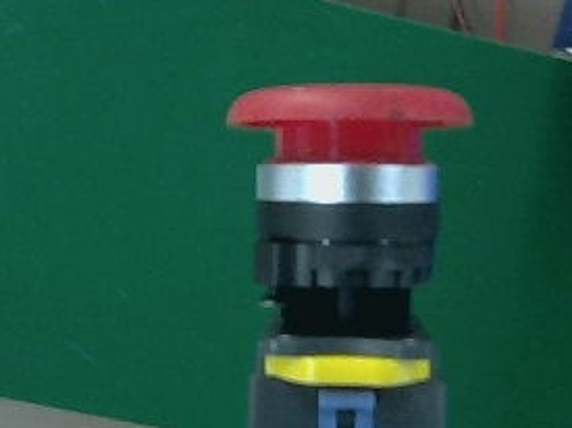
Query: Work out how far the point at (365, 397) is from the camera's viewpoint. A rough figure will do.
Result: Roughly 6 in
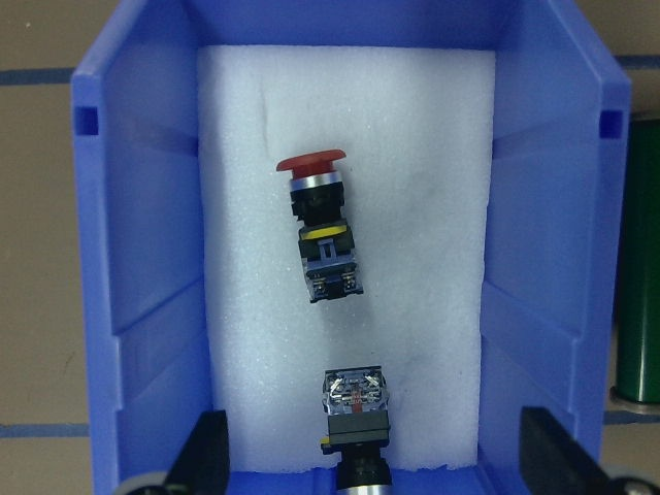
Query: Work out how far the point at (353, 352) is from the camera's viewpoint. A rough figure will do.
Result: Roughly 12 in
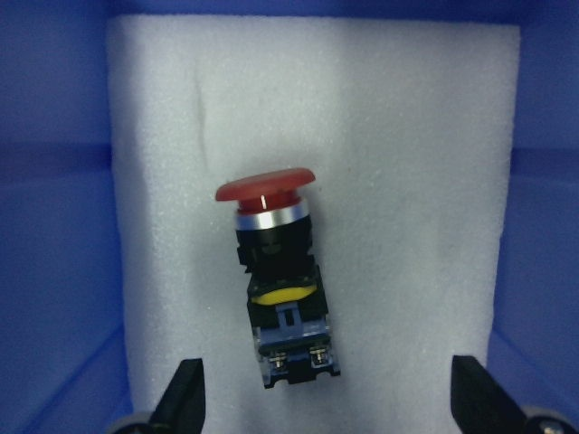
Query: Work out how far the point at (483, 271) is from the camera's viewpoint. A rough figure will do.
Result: Roughly 7 in
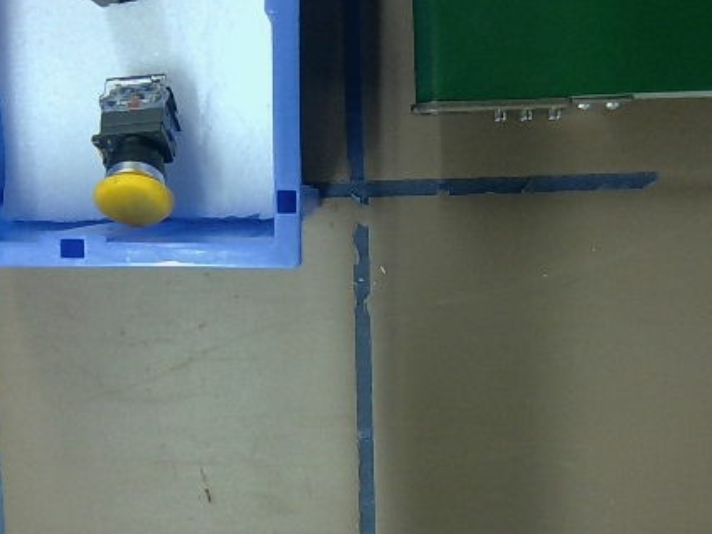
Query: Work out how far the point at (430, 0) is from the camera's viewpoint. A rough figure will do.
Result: Roughly 16 in
